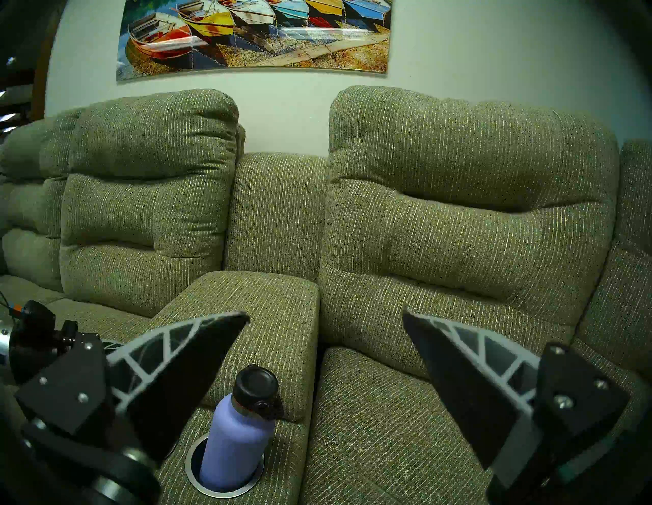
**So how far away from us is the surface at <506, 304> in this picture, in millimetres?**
473 millimetres

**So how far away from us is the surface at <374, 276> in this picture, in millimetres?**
608 millimetres

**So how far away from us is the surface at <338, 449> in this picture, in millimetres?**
369 millimetres

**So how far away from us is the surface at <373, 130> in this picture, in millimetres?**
560 millimetres

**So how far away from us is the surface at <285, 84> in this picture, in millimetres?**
893 millimetres

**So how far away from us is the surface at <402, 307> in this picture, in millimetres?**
559 millimetres

